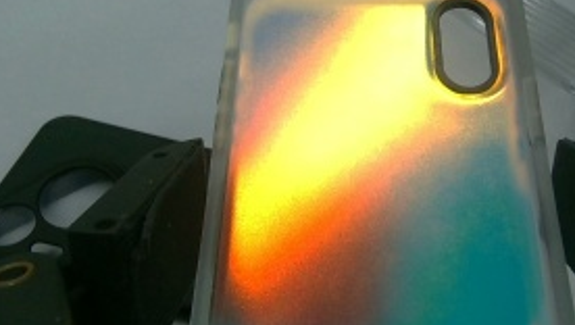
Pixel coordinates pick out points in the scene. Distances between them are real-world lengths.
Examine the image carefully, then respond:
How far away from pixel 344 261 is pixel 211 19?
0.787ft

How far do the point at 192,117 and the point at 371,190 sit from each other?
17.0 cm

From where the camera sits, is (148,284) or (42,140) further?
(42,140)

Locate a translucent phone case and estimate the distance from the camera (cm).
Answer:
(380,223), 8.2 cm

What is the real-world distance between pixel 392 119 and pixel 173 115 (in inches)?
6.69

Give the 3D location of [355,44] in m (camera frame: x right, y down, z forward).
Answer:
(0.015, -0.026, 0.097)

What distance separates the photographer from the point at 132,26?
10.85 inches

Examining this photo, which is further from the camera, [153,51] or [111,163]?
[153,51]

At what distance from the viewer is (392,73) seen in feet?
0.306

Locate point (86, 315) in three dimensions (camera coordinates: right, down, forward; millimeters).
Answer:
(-30, 23, 70)

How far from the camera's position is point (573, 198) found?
0.278 ft

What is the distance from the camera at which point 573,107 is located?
0.914ft

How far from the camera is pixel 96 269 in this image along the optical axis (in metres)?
0.069

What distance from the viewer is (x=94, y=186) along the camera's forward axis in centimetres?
20.6

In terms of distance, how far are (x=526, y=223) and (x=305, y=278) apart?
0.041 metres

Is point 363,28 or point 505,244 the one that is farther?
point 363,28

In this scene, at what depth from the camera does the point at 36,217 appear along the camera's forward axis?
0.186 meters

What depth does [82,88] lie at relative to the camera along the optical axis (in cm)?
24.3
